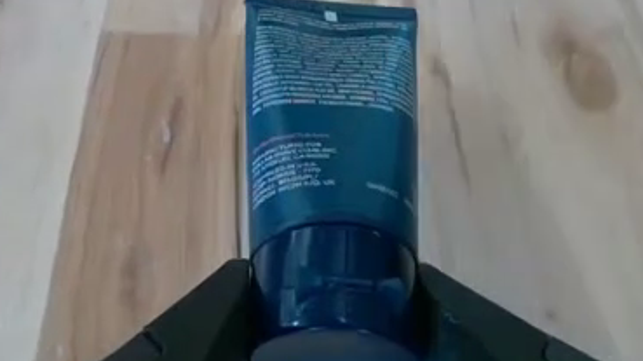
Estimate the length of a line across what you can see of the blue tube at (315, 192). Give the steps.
Physical span: about 3.1 cm
Edge pixels: (250, 194), (415, 191)
Apparent span = sqrt((415 - 250)^2 + (194 - 191)^2) = 165 px
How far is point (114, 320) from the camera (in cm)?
12.6
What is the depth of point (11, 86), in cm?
15.7
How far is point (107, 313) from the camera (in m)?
0.126
